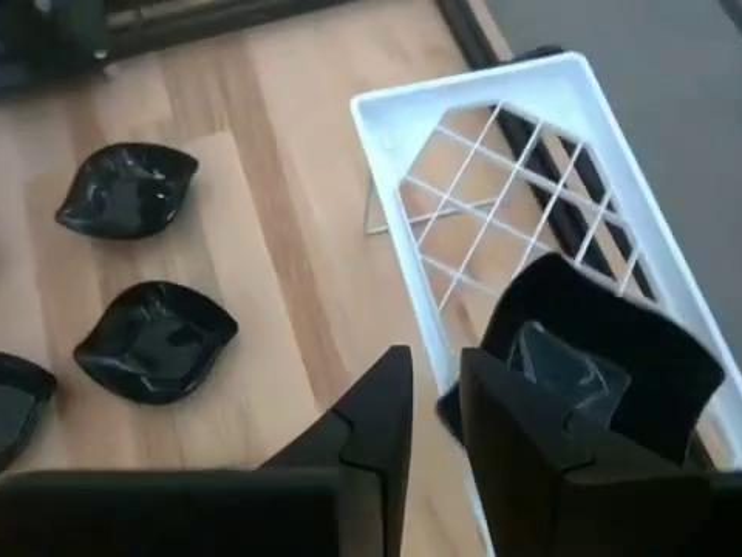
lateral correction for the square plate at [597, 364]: 70 millimetres to the right.
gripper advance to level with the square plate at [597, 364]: 80 millimetres.
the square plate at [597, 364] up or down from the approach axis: Down.
